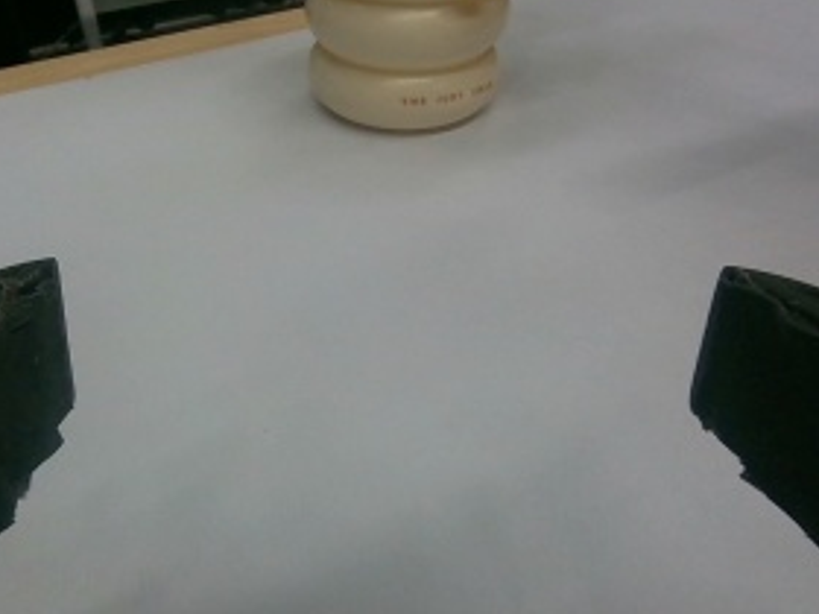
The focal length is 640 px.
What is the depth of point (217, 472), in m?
0.181
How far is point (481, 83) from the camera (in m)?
0.317
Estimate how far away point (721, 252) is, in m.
0.249
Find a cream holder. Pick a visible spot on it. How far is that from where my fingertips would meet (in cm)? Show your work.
Where the fingertips would meet: at (375, 306), depth: about 11.4 cm
Cream holder: at (408, 24), depth: about 28.7 cm
Forward = object depth - fingertip depth = 28.7 - 11.4 = 17.3 cm
Right of the fingertips: about 2.9 cm
Down from the fingertips: about -11.6 cm
Straight-line distance = sqrt(forward^2 + right^2 + down^2) = sqrt(17.3^2 + 2.9^2 + (-11.6)^2) = 21.0 cm
